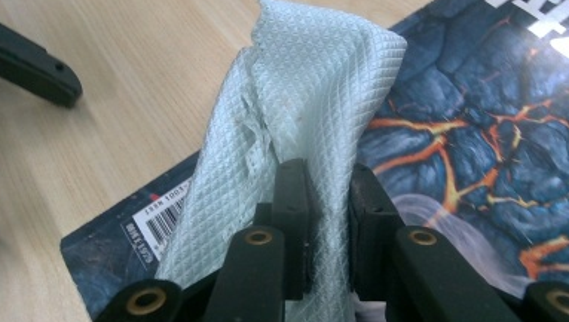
**Question:** How far does the pale green waffle-textured cloth at (318, 82) lie from the point of view of this shot?
**Answer:** 4.1 inches

**Question:** In this image, is the point at (419, 101) over 13 inches away from the camera?
**Answer:** Nope

**Question:** Which one's nearer, the point at (294, 236) or the point at (320, 34)?
**Answer:** The point at (294, 236)

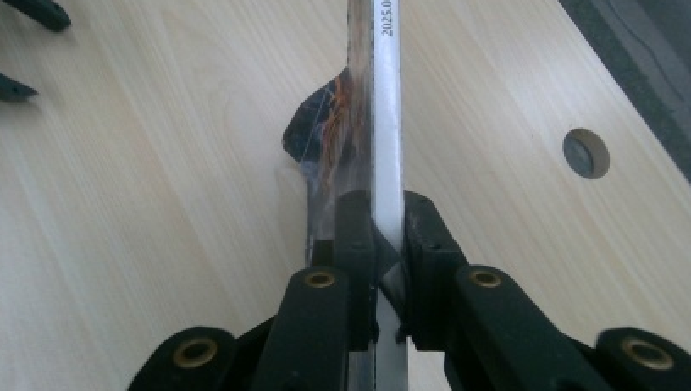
**Question:** How far does the magazine at (386, 119) lie from the point of view of this shot?
**Answer:** 3.7 inches

**Question:** In this image, is the point at (56, 357) over 6 inches away from the camera?
**Answer:** Yep

**Question:** Which one's nearer, the point at (29, 290) or the point at (451, 115)?
**Answer:** The point at (29, 290)

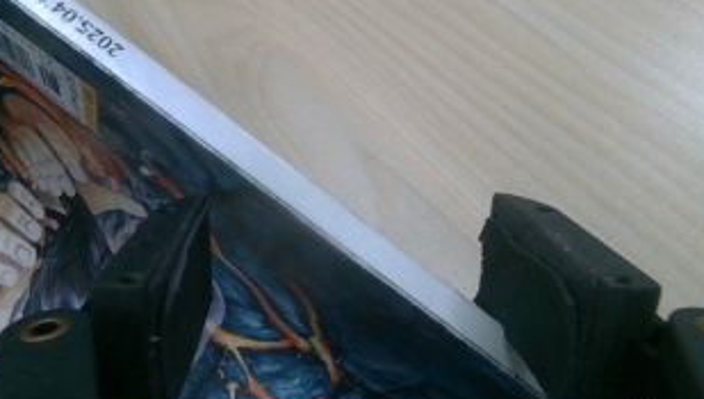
**Question:** How far does the magazine at (276, 356) lie from the point of view of this shot?
**Answer:** 5.5 inches

**Question:** In this image, is the point at (201, 224) over 7 inches away from the camera?
**Answer:** Nope

**Question:** Which one's nearer, the point at (342, 14) or the point at (629, 274)?
**Answer:** The point at (629, 274)

